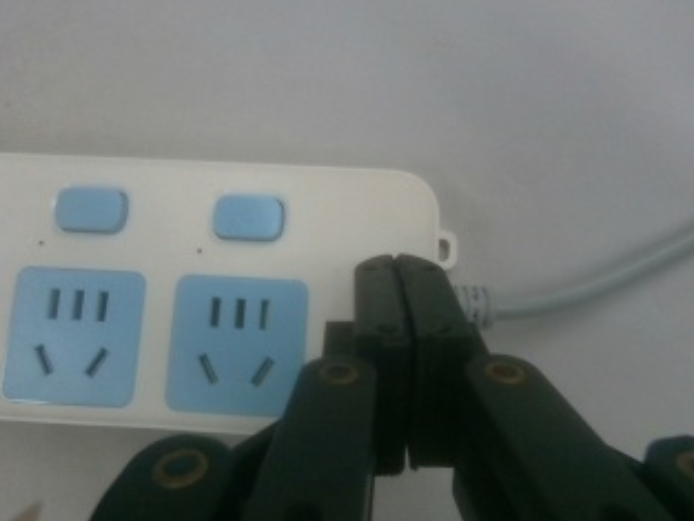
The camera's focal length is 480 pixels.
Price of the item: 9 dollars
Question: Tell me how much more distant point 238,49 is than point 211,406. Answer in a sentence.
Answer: In this image, point 238,49 is behind point 211,406 by roughly 46 millimeters.

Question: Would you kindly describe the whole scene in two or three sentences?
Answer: A white power strip with blue sockets and blue switches lies on a plain, pale grey surface, with a light-coloured cable running off to the right. A dark gripper reaches in from the bottom of the view, its two fingers close together and overlapping part of the strip.

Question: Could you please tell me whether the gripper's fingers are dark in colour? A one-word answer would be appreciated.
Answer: Yes

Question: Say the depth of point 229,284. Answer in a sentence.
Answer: The camera is separated from point 229,284 by 125 millimeters.

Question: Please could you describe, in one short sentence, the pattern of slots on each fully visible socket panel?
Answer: Each panel has three upright slots in a row above two slanted slots.

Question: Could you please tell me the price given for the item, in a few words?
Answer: 9 dollars

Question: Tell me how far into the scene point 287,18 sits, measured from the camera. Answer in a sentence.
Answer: The camera depth at point 287,18 is 167 millimeters.

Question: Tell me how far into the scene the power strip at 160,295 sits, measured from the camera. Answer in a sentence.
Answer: The estimated depth of the power strip at 160,295 from the camera is 124 millimeters.

